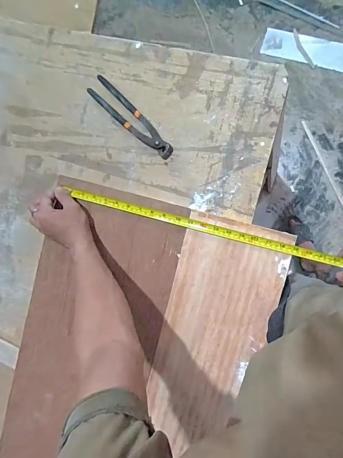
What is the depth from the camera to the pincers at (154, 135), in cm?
58.2
